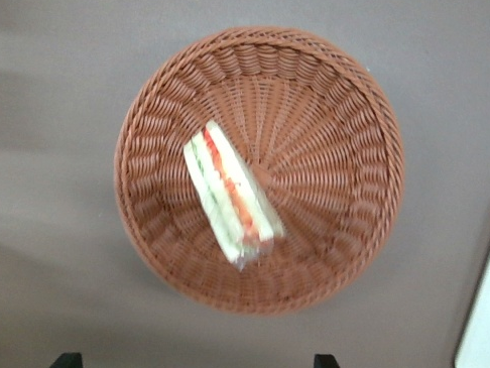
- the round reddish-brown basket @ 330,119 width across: 11.4 inches
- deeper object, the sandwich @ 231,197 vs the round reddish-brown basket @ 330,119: the round reddish-brown basket
